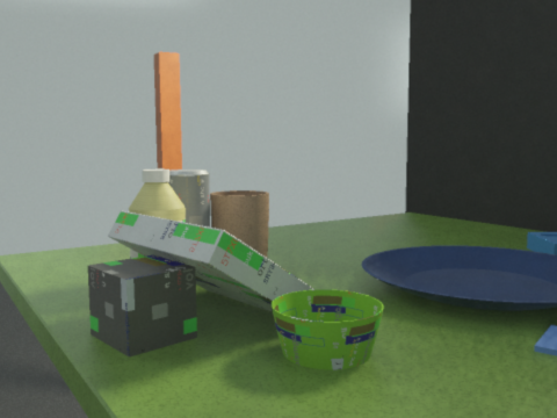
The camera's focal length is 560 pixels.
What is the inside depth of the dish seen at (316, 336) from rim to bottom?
About 3.5 centimeters.

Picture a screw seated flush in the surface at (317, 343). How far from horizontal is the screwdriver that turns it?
About 13 deg.

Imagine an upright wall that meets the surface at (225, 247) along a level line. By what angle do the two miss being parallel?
About 0 deg.

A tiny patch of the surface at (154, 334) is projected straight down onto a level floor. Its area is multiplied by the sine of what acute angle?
About 0 deg.

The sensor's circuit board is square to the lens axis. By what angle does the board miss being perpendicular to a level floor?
About 7 deg.

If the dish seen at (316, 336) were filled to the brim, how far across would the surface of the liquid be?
About 8.7 centimeters.

